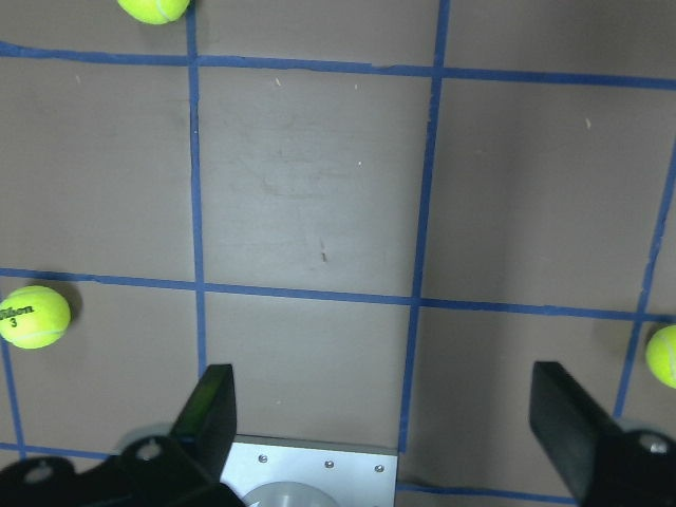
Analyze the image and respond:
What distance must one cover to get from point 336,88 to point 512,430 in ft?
1.392

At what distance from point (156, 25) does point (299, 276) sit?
281 mm

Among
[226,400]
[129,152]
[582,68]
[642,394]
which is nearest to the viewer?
[226,400]

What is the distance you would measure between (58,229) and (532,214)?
499mm

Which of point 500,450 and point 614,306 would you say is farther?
point 500,450

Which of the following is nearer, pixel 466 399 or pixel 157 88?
pixel 157 88

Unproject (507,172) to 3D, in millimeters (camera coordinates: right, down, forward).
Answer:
(159, -78, 488)

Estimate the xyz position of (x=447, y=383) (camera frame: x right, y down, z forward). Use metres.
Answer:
(0.113, 0.149, 0.555)

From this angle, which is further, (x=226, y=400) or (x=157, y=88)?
(x=157, y=88)

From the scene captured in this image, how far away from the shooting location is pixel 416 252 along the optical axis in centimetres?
51.6

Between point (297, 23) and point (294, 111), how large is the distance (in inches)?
3.12

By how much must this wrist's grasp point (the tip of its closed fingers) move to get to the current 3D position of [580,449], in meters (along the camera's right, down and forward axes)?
(0.042, 0.007, -0.046)

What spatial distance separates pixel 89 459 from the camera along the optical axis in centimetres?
61.2

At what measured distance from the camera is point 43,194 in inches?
20.50

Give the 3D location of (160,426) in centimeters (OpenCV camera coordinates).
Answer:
(-22.3, 20.9, 59.1)

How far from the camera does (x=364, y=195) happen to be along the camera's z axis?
1.649 feet

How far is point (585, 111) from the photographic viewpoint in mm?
468

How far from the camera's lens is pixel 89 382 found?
22.88 inches

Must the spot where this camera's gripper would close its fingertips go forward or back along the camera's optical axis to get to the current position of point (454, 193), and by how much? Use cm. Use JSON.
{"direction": "forward", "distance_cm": 33.7}

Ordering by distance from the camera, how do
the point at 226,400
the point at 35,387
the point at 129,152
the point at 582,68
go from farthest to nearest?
1. the point at 35,387
2. the point at 129,152
3. the point at 582,68
4. the point at 226,400

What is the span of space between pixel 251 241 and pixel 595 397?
1.364 feet

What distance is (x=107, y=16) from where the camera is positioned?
46.8 cm

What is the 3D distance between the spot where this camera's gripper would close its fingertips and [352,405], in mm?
433

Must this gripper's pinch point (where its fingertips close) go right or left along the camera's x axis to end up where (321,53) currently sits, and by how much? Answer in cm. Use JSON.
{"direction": "left", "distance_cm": 3.5}

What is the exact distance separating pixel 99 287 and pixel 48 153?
0.494 ft

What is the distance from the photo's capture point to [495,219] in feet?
1.644

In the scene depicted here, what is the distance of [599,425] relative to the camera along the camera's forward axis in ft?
0.355
